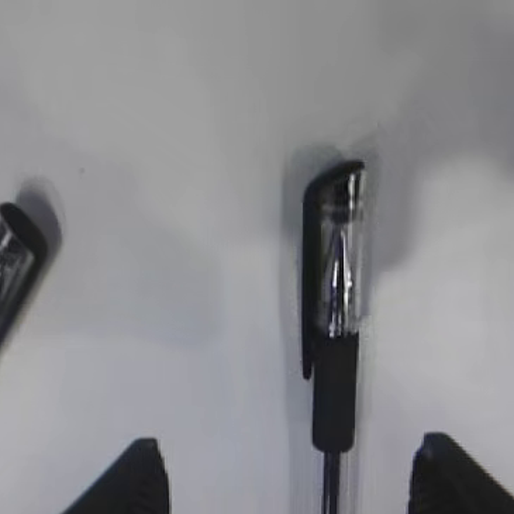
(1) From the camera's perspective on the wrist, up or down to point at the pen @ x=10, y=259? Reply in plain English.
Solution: As shown by the wrist cam, the gripper reaches the pen @ x=10, y=259 in aim by moving up.
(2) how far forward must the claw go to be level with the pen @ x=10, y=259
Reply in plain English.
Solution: In the pointing direction, the distance still to close between the jaws and the pen @ x=10, y=259 is 4.6 centimetres.
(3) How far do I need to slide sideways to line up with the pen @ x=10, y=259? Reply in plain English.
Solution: Compared with the fingertips, the pen @ x=10, y=259 sits off to the side by 5.9 centimetres left.
